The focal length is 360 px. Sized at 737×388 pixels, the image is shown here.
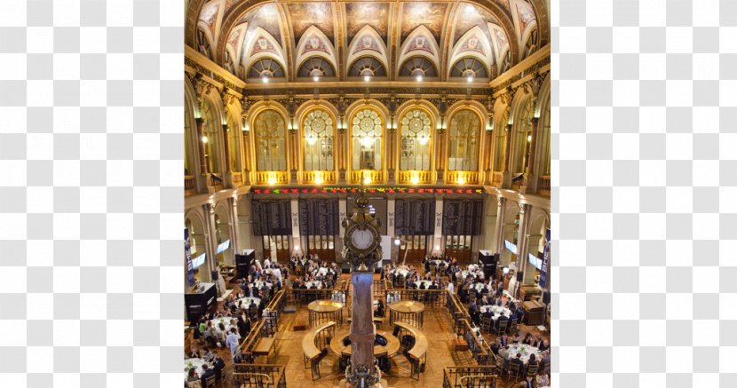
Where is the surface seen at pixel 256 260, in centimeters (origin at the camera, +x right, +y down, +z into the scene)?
(-611, 362, 1978)

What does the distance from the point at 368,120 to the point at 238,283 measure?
11410 millimetres

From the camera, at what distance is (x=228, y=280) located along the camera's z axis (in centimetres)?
1830

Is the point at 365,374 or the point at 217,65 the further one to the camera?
the point at 217,65

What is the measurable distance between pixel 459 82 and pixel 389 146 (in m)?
5.38

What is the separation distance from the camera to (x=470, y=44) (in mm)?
20453

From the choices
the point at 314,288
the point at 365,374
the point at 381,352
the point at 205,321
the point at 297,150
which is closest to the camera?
the point at 365,374

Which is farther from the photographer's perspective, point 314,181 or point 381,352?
point 314,181

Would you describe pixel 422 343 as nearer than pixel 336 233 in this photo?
Yes

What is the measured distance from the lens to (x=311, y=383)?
10.0 metres

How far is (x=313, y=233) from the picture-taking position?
71.8 feet

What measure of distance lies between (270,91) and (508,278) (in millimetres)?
16220

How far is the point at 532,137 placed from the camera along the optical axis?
15938 mm

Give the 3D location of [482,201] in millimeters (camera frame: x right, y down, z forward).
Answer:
(6768, 421, 21562)

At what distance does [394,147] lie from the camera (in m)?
21.2

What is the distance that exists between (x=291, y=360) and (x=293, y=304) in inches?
176

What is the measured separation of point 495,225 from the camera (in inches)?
853

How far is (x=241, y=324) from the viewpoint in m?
12.6

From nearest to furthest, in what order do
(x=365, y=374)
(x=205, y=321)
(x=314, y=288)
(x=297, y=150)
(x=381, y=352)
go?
(x=365, y=374)
(x=381, y=352)
(x=205, y=321)
(x=314, y=288)
(x=297, y=150)

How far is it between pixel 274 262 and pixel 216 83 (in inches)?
405

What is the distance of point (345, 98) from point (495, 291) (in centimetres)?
1288

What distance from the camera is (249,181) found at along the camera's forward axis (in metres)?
21.0

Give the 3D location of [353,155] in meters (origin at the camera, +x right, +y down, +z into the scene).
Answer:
(-0.87, -2.28, 21.69)
